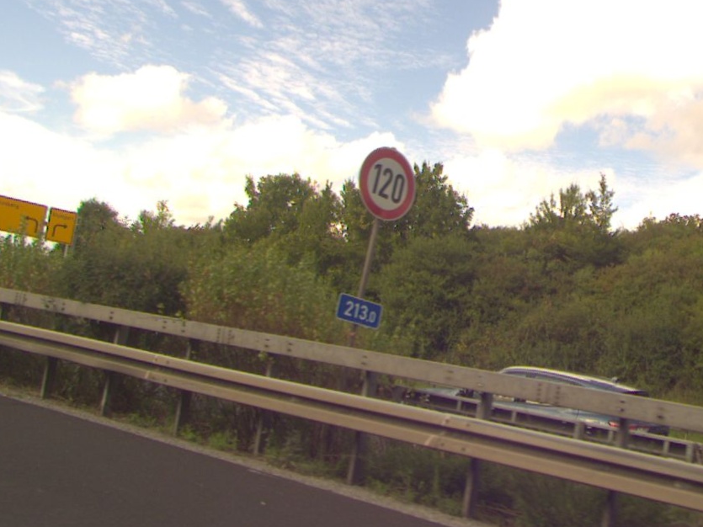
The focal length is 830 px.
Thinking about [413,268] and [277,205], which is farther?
[277,205]

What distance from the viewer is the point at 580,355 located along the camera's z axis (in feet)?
122

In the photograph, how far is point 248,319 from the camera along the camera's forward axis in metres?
9.52

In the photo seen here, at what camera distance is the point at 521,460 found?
6.43 metres

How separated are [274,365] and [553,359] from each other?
29.8 m

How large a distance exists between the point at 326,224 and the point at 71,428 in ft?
176

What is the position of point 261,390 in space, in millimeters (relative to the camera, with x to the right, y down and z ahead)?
(-870, 1230, 8611)

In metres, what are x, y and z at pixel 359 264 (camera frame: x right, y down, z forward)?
(0.68, 0.07, 53.11)

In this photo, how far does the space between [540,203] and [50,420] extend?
44.2 meters

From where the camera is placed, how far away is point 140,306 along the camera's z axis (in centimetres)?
1101

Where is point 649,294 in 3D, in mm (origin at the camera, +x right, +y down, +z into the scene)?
(14002, 1315, 37470)

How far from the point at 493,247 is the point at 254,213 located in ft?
80.2

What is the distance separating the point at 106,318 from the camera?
1074 cm

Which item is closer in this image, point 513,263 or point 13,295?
point 13,295

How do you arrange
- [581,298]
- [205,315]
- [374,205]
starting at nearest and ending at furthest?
[374,205], [205,315], [581,298]

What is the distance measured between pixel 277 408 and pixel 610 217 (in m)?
38.5

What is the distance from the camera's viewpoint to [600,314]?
122 ft

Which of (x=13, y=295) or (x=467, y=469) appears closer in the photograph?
(x=467, y=469)

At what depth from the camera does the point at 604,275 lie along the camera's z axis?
134 feet

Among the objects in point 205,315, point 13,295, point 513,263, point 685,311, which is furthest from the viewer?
point 513,263

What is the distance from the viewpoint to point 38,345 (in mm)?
11382

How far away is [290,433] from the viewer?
28.6 ft

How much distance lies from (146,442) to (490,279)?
36.4 metres
